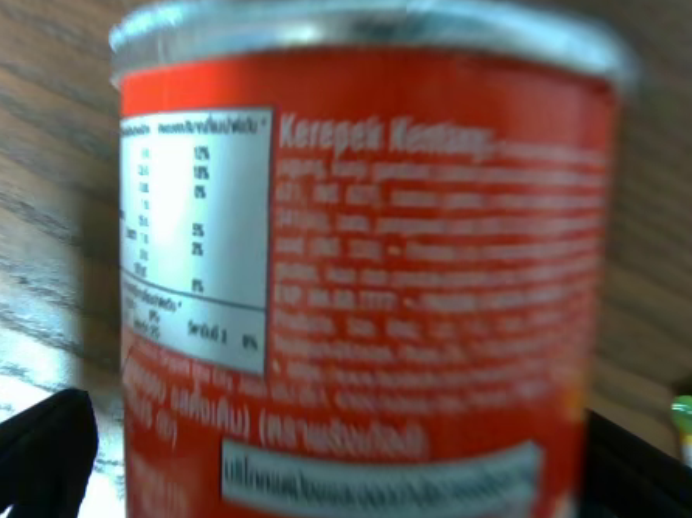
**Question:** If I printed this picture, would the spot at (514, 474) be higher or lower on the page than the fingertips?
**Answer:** lower

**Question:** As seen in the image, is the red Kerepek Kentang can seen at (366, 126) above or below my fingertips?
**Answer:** above

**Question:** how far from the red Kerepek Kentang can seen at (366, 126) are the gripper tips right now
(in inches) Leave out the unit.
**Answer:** 2.7

